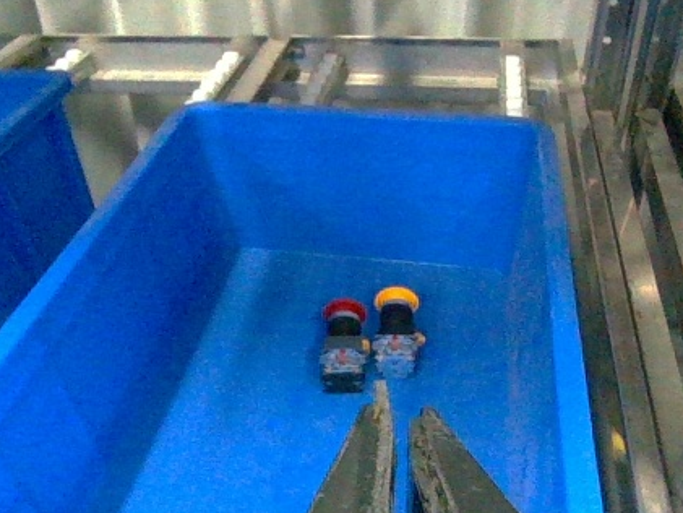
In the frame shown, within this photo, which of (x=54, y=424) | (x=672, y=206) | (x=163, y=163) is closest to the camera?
(x=54, y=424)

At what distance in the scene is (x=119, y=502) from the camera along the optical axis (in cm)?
45.7

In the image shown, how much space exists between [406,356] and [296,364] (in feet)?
0.326

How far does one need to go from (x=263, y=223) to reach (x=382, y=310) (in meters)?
0.179

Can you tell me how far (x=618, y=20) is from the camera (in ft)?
2.896

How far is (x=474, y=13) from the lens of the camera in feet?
3.245

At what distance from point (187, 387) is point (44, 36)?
31.65 inches

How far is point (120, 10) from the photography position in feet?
3.486

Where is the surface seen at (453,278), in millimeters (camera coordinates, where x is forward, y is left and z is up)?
(661, -114, -23)

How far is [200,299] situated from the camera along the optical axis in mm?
636

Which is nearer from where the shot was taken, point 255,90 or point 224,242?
point 224,242

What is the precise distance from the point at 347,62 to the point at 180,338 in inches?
23.82

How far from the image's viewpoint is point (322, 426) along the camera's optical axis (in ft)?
1.692

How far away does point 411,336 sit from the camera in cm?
55.9

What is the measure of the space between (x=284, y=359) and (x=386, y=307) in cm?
10.4

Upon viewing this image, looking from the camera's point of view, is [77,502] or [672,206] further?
[672,206]

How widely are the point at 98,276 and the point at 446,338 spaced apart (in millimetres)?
305

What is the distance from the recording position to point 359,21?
3.350 ft

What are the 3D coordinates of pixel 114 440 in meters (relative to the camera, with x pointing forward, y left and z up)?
(0.484, 0.172, -0.140)

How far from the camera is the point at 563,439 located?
306mm

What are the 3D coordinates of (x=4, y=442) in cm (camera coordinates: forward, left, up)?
(35.8, 19.0, -10.5)

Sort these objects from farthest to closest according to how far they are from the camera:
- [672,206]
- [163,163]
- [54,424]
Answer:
[672,206]
[163,163]
[54,424]
